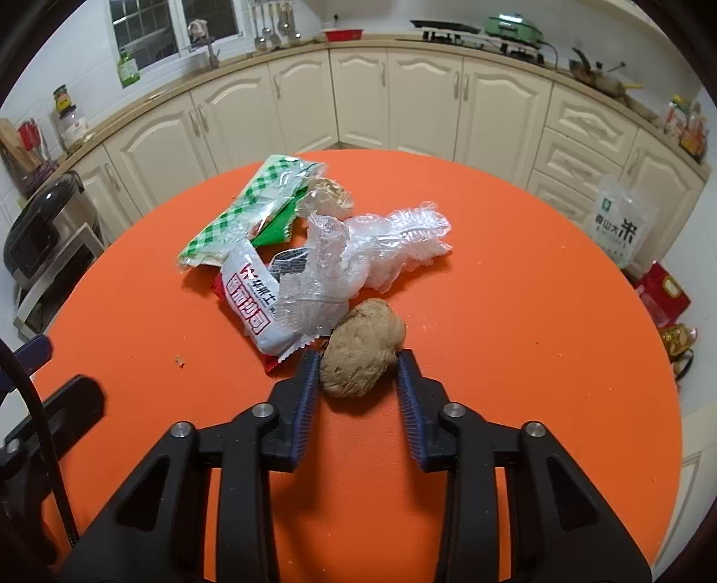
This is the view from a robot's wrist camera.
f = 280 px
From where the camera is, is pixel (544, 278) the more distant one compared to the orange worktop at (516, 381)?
Yes.
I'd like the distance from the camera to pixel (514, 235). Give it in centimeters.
18.5 centimeters.
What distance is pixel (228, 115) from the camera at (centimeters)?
105.6 centimeters.
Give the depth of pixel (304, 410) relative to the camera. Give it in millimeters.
83 millimeters.
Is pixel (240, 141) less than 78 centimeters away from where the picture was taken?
No.
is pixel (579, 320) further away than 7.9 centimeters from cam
Yes.
